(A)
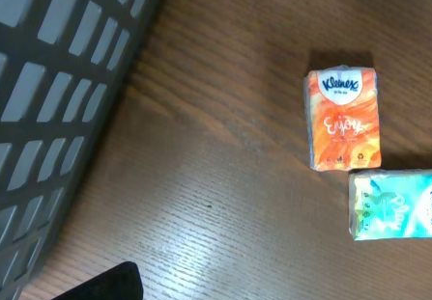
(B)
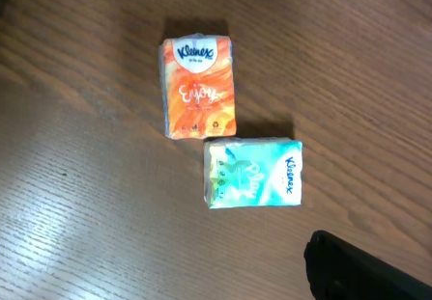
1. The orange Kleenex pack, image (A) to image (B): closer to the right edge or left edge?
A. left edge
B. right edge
A. left edge
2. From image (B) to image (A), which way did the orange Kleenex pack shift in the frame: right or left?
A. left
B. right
B. right
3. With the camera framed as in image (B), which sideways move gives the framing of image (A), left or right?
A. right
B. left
B. left
